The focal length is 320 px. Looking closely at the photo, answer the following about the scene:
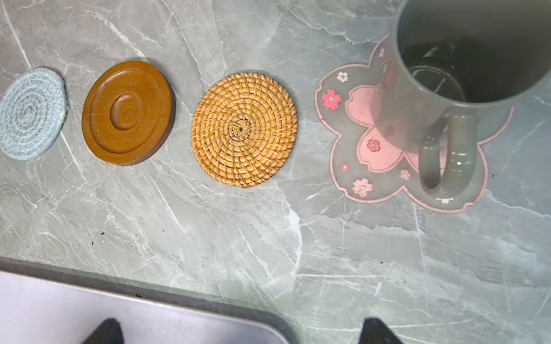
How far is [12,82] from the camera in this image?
37.5 centimetres

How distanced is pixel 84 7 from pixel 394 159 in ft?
1.30

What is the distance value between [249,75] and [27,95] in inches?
11.00

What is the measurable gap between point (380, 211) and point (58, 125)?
1.160ft

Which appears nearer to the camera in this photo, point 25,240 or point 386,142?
point 386,142

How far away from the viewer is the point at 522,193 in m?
0.27

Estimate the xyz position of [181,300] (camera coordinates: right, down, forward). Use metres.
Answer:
(-0.089, 0.112, 0.301)

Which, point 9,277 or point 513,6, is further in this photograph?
point 9,277

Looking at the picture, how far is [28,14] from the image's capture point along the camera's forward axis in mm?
387

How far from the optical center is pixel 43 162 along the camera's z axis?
349 mm

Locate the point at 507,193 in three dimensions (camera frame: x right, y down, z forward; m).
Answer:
(0.177, 0.014, 0.273)

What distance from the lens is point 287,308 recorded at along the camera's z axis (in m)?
0.29

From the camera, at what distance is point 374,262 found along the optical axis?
28.1 centimetres

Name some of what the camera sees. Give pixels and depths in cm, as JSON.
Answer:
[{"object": "tray", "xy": [15, 321], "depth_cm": 32.2}]

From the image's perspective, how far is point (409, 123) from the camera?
22.3cm

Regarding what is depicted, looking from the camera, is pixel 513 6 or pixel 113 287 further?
pixel 113 287

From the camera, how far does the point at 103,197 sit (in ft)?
1.08

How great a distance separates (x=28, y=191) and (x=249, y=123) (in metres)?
0.27
